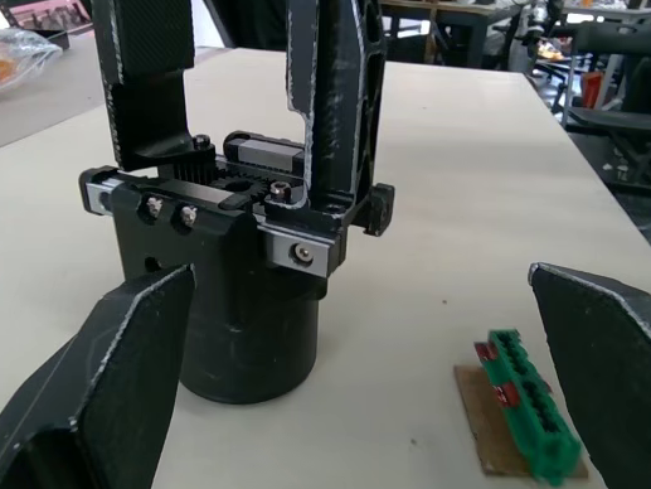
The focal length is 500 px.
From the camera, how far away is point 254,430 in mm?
140

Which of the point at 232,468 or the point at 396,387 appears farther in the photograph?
the point at 396,387

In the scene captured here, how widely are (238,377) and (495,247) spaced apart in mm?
150

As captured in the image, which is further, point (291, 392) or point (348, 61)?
point (291, 392)

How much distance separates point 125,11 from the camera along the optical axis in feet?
0.383

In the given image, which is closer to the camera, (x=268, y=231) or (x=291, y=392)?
(x=268, y=231)

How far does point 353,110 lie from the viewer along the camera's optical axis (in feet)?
0.352

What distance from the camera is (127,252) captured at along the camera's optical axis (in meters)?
0.128

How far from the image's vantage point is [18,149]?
323 millimetres

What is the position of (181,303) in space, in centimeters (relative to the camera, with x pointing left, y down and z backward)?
(2.7, 1.1, -9.4)

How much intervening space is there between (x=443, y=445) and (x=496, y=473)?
1.6 centimetres

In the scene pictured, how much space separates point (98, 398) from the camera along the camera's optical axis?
0.201ft

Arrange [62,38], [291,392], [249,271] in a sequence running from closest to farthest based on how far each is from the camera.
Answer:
[249,271], [291,392], [62,38]

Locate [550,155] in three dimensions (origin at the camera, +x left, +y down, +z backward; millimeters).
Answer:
(-166, -66, -363)

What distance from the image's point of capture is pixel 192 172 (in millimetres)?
146

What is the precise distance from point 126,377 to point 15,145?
0.328 m

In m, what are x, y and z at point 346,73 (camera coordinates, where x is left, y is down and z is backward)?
(-0.005, -0.036, -0.105)

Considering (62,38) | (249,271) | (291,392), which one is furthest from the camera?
(62,38)

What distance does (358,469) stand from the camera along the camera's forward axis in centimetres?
13.1

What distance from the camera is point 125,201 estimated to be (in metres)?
0.121

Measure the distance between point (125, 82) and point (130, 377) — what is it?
0.273 feet

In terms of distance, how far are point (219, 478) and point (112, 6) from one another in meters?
0.117
